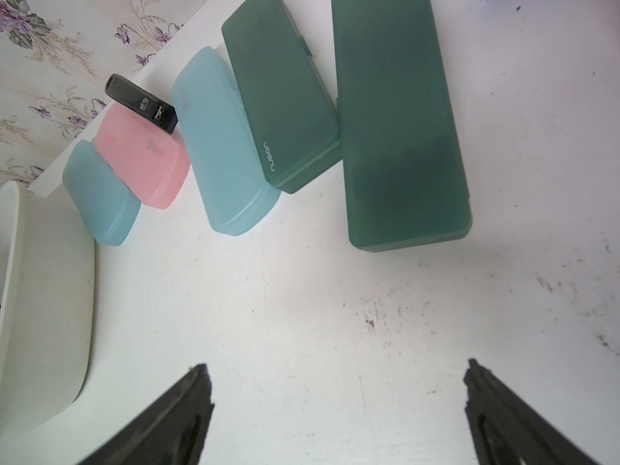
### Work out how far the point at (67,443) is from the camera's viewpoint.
~314 millimetres.

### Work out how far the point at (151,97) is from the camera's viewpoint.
~331 millimetres.

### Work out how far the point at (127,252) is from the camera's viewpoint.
~332 millimetres.

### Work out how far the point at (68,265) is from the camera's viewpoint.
~332 millimetres.

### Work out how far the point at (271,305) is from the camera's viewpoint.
~208 millimetres.

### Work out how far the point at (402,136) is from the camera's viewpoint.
~154 millimetres.

